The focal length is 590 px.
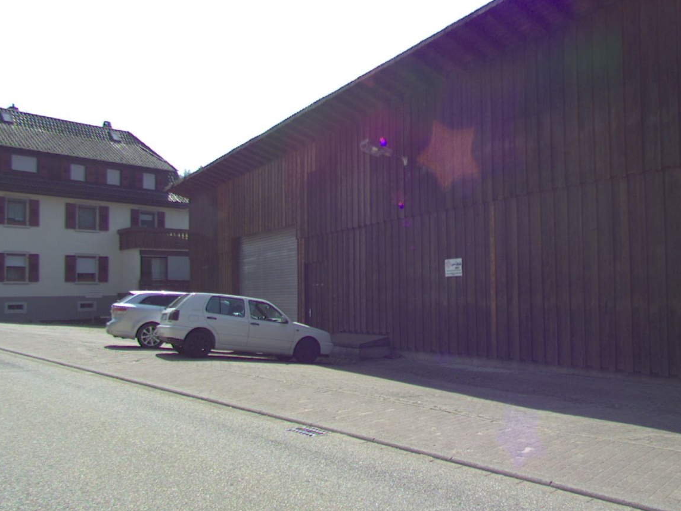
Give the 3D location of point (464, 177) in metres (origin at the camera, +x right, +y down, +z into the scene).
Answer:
(2.80, -1.70, 13.12)

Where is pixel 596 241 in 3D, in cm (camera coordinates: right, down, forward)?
(455, -25, 1008)

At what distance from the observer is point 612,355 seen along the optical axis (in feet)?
32.0

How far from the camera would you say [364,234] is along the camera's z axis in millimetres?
16718

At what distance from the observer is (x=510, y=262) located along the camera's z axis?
39.0 ft

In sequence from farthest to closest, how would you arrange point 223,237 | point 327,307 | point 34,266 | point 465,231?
point 34,266 → point 223,237 → point 327,307 → point 465,231

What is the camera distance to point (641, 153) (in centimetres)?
935

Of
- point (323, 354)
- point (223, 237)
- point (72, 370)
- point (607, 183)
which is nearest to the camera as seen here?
point (607, 183)

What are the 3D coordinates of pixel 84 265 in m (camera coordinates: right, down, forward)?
(-14.92, 0.62, 37.25)

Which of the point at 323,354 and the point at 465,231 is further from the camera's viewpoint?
the point at 323,354

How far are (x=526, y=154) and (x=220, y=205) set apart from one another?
17875 mm

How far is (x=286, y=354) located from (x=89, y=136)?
1298 inches

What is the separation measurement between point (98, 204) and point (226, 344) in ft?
90.8

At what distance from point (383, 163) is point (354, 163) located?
1.41 meters

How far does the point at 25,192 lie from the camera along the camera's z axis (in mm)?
35035

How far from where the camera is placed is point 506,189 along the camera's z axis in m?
12.0

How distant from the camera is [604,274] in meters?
9.97

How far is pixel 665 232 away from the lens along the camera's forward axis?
8.95 metres

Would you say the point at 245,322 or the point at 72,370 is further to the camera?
the point at 245,322

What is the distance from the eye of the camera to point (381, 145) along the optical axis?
573 inches

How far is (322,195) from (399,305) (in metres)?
5.17

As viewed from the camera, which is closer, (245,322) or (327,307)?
(245,322)

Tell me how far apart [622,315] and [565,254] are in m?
1.61
